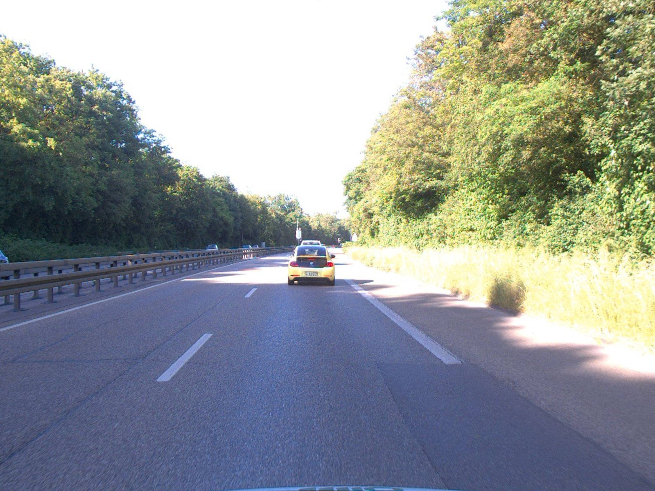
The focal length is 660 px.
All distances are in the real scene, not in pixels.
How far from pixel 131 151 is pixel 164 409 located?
3060 inches

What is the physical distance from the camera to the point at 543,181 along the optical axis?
2523 centimetres

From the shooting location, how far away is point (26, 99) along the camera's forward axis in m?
54.1

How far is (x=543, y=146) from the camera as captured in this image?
23071 millimetres

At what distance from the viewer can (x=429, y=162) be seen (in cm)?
4102

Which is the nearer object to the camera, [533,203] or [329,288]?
[329,288]

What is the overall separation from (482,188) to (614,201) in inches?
466

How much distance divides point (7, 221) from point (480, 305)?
47.3m

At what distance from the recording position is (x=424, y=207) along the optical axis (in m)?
47.0

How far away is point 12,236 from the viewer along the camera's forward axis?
52.3m

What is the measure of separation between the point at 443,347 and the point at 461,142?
2060 cm

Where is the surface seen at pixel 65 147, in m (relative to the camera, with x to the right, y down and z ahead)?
(-25.92, -9.29, 64.95)

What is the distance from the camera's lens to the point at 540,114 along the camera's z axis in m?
21.4

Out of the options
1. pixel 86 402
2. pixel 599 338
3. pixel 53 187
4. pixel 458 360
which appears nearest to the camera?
pixel 86 402

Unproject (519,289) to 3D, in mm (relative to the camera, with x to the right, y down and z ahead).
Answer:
(4649, 1015, 16070)

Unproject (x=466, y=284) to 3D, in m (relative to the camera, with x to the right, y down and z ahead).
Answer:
(4.30, 1.15, 20.60)

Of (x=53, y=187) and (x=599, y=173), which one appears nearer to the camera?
(x=599, y=173)

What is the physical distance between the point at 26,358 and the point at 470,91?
2389cm

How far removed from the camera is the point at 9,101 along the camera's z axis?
5344 cm

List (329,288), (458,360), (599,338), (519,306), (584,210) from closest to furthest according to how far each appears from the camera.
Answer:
(458,360), (599,338), (519,306), (584,210), (329,288)

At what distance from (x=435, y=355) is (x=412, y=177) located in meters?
30.8

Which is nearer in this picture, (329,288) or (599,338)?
(599,338)

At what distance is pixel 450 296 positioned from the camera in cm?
2020
